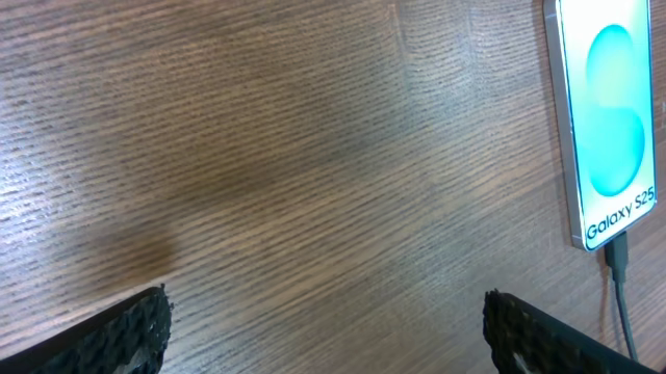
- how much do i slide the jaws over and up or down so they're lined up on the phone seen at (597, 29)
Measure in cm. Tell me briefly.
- Just 13.3 cm right and 7.0 cm up.
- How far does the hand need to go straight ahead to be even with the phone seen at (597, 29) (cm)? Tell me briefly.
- Something like 11.6 cm.
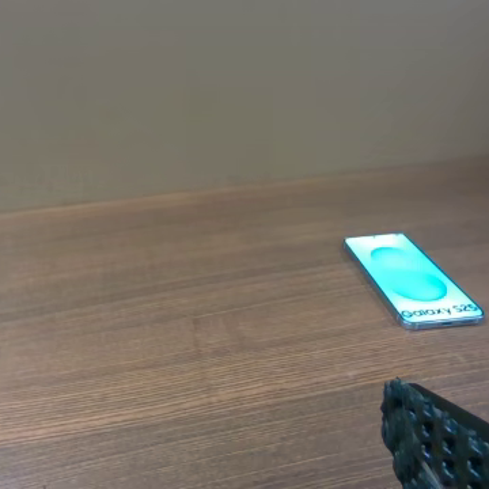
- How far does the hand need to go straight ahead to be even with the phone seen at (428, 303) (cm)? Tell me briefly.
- Something like 24.7 cm.
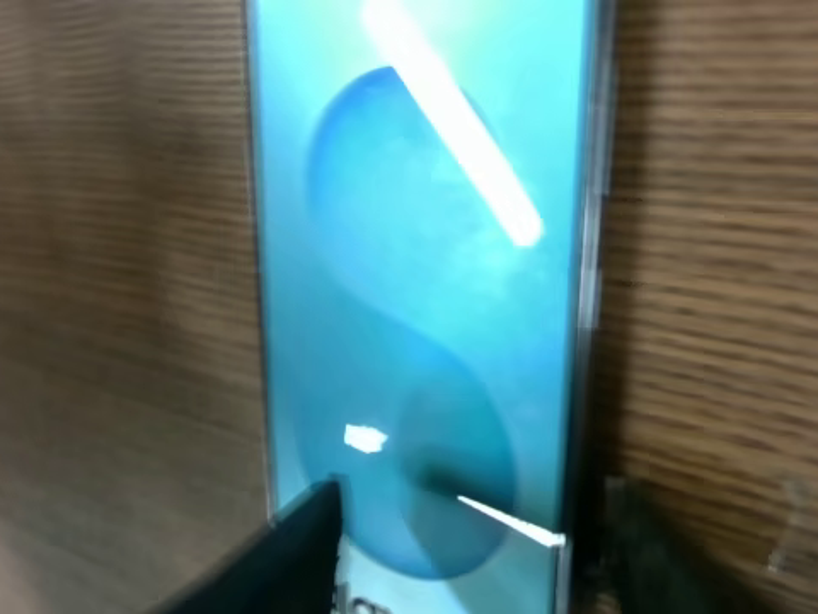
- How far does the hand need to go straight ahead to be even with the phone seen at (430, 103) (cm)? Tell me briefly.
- Something like 2.0 cm.
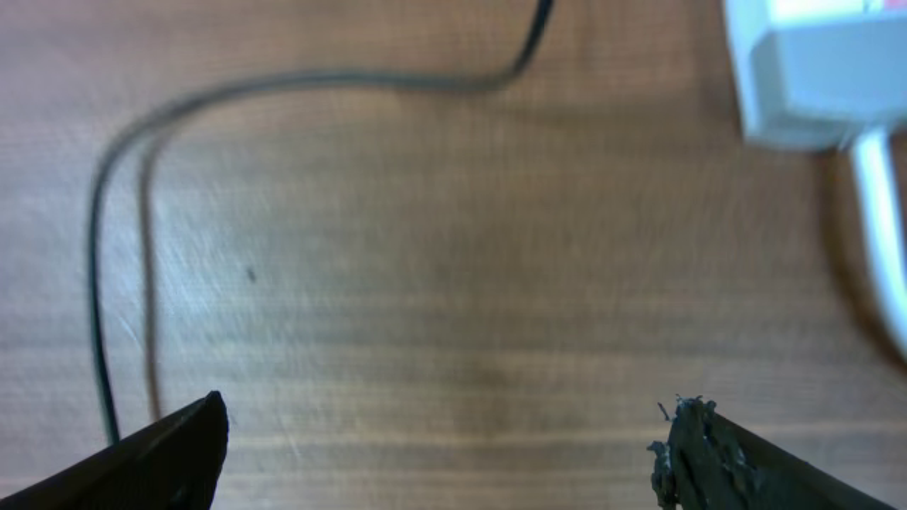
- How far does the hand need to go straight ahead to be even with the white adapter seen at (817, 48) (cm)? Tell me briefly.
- Something like 8.4 cm.
